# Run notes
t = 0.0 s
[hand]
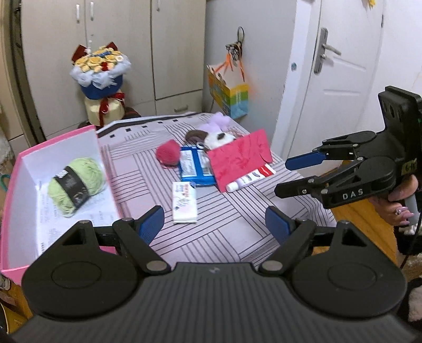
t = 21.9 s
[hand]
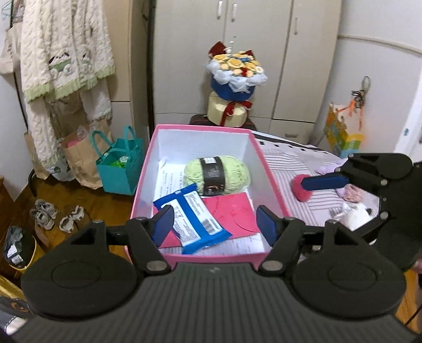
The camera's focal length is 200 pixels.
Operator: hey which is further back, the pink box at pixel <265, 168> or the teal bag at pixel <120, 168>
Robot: The teal bag.
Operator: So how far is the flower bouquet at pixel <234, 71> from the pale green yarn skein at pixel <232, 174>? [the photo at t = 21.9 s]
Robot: 52.5 centimetres.
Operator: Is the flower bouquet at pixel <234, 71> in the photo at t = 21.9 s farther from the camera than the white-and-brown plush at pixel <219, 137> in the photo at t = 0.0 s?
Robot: Yes.
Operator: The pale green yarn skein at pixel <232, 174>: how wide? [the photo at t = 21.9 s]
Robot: 7.5 centimetres.
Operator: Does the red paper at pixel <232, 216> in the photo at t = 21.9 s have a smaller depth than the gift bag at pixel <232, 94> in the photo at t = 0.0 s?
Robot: Yes.
